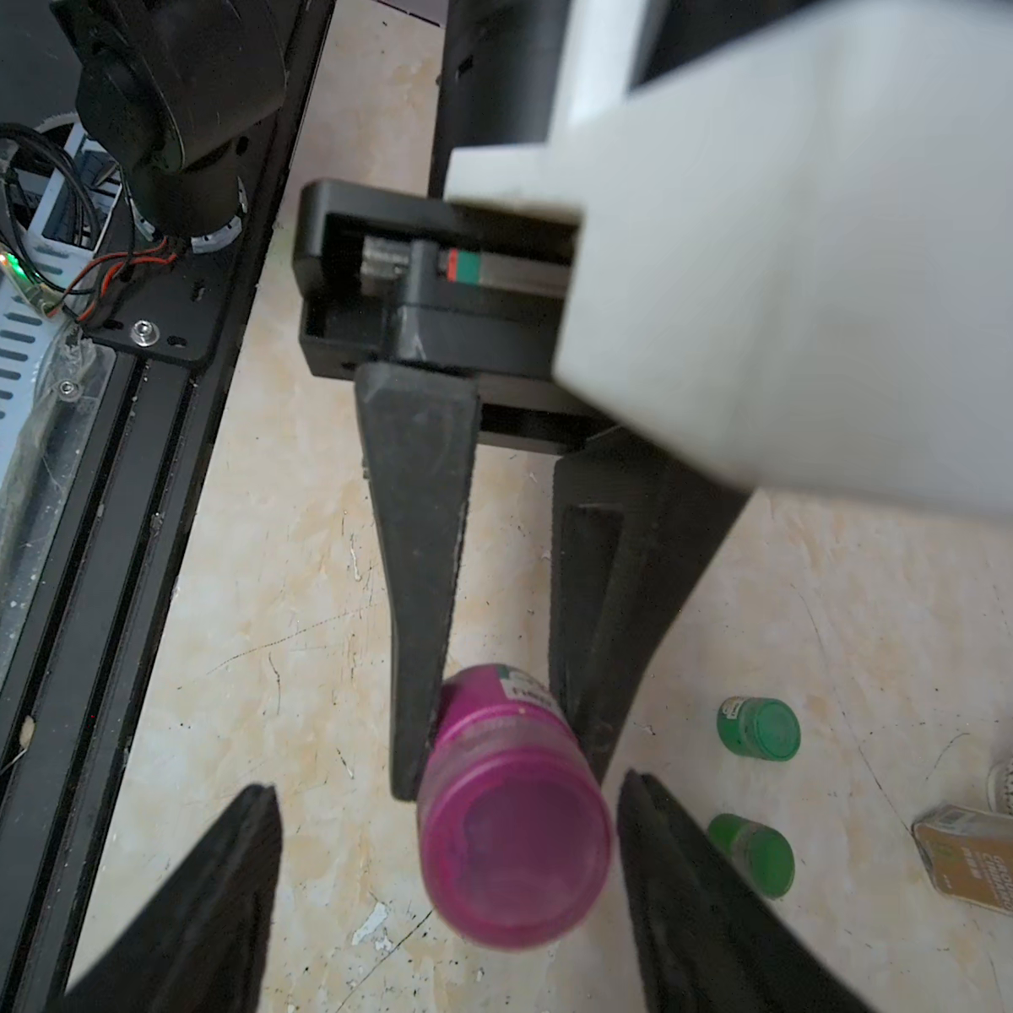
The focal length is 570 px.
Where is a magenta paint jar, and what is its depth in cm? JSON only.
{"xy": [513, 820], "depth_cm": 9.5}
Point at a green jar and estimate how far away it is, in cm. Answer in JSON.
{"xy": [761, 733], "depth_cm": 33.9}
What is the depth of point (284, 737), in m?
0.303
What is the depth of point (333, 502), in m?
0.346
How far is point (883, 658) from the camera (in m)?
0.421
